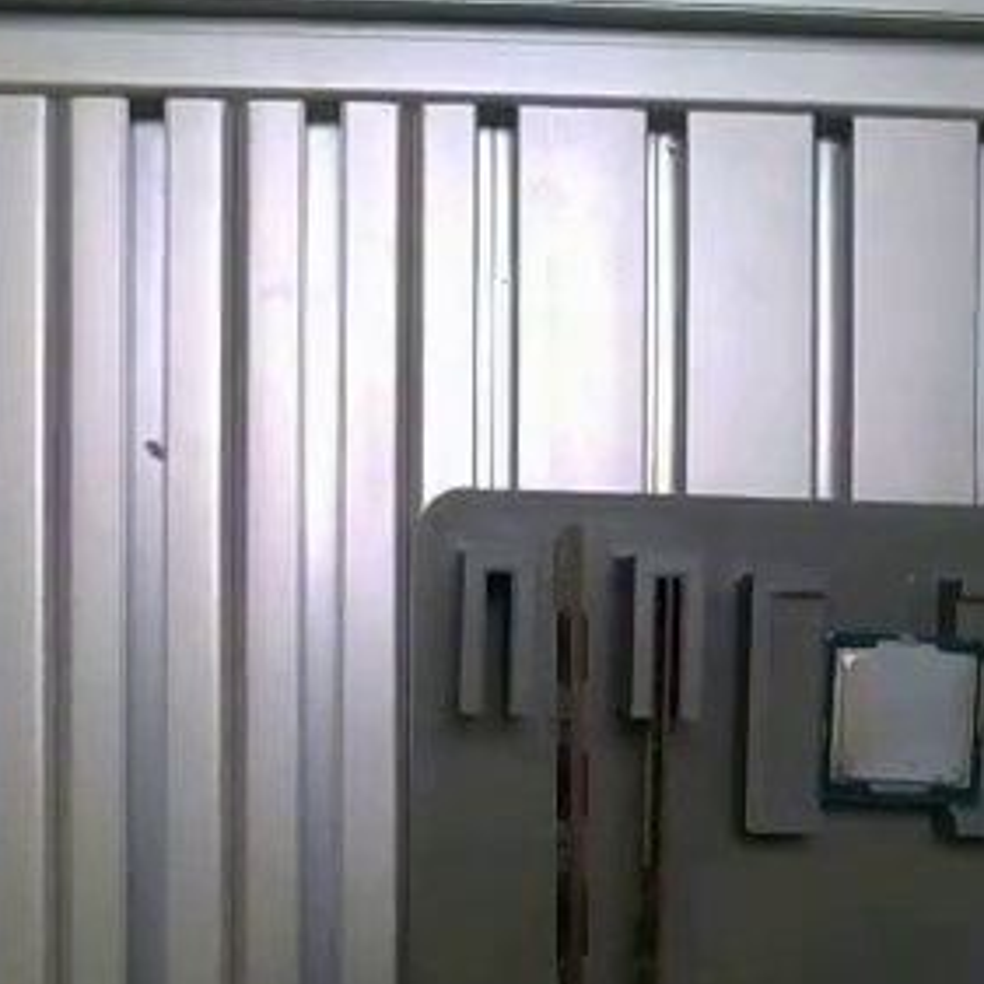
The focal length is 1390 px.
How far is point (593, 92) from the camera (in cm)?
31.6
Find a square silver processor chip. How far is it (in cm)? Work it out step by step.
Location: (905, 691)
Opposite edges: (902, 798), (907, 637)
Span in the image = √((907 − 902)² + (798 − 637)²) = 161 px
Real span ≈ 3.5 cm
Distance = focal length × real span ÷ span in the image = 1390 × 3.5 ÷ 161 = 30.2 cm
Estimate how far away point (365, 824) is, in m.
0.316
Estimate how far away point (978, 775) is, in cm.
30.5
